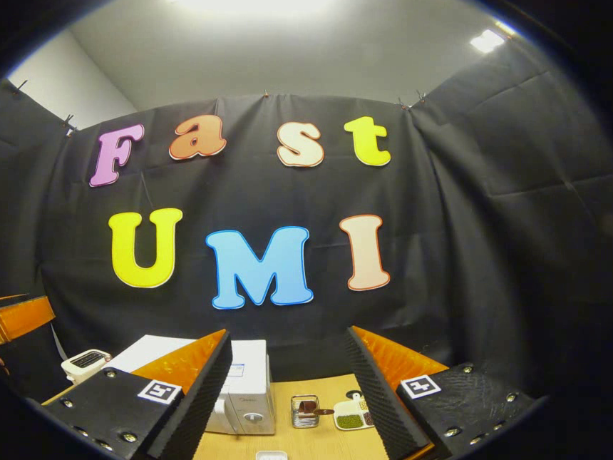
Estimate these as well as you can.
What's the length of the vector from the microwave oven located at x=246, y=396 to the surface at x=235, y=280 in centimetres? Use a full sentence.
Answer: Measured in 3D, the distance from the microwave oven located at x=246, y=396 to the surface at x=235, y=280 is 43.1 centimetres.
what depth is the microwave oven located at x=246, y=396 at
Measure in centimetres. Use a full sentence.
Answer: The camera's distance to the microwave oven located at x=246, y=396 comes out to 31.7 centimetres.
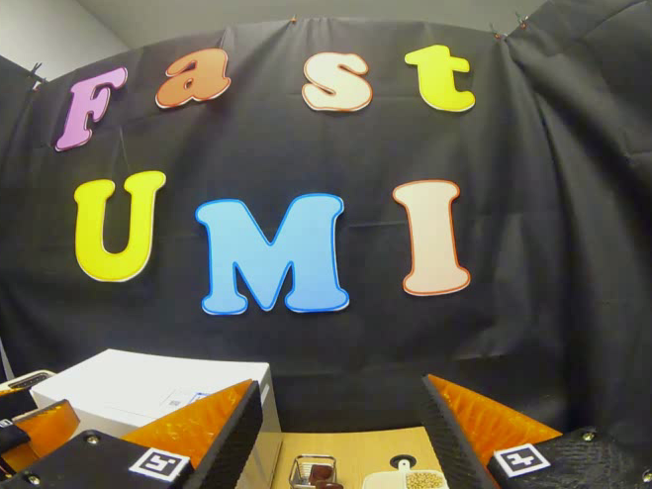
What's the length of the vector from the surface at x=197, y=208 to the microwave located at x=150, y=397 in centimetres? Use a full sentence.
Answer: Measured in 3D, the distance from the surface at x=197, y=208 to the microwave located at x=150, y=397 is 47.4 centimetres.
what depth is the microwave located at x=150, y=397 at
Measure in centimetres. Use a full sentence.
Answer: The camera's distance to the microwave located at x=150, y=397 comes out to 40.0 centimetres.
